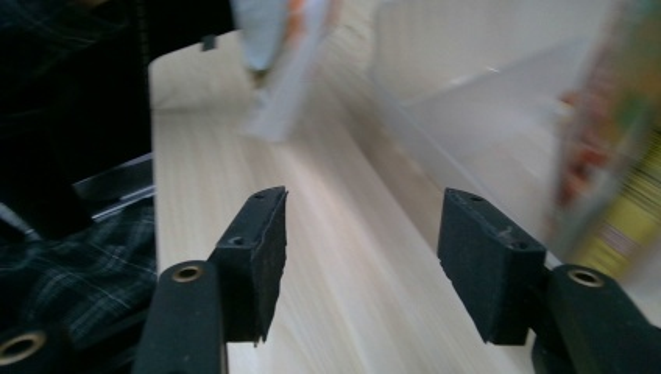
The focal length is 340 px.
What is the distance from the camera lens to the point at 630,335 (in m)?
0.052

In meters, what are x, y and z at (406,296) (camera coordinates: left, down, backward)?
(-0.044, 0.063, -0.195)

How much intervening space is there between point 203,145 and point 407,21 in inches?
8.32

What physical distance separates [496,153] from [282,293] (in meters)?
0.183

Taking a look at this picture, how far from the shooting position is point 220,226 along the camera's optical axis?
0.254m

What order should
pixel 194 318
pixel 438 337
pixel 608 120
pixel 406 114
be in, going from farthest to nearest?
1. pixel 406 114
2. pixel 438 337
3. pixel 608 120
4. pixel 194 318

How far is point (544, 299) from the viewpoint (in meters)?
0.067

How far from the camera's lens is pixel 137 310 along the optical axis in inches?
10.57

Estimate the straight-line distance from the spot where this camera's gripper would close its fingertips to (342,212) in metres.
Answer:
0.131

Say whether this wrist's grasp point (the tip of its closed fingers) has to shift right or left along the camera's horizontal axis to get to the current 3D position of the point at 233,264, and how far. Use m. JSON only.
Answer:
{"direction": "left", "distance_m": 0.029}

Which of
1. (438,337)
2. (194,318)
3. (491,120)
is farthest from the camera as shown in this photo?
(491,120)

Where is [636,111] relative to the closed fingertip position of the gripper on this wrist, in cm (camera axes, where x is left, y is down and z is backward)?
(-9.9, -3.3, -0.6)

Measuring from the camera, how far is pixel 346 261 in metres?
0.217

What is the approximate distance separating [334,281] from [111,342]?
15.8 centimetres

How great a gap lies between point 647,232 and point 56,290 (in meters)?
0.356

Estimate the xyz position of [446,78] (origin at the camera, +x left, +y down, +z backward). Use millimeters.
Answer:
(-107, -99, -310)

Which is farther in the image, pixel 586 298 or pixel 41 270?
pixel 41 270

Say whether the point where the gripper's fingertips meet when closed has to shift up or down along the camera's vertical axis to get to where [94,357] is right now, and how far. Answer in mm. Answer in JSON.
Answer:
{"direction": "down", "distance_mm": 23}

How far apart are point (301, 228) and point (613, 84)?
0.184m

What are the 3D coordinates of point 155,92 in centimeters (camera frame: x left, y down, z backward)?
(21.5, -11.6, -41.5)

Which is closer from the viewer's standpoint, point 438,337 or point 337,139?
point 438,337

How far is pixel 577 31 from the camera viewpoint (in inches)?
9.23

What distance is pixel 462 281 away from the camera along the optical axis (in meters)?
0.088

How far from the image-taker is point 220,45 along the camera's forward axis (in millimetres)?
470

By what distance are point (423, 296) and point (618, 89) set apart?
0.132 m

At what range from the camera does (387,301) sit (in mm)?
195
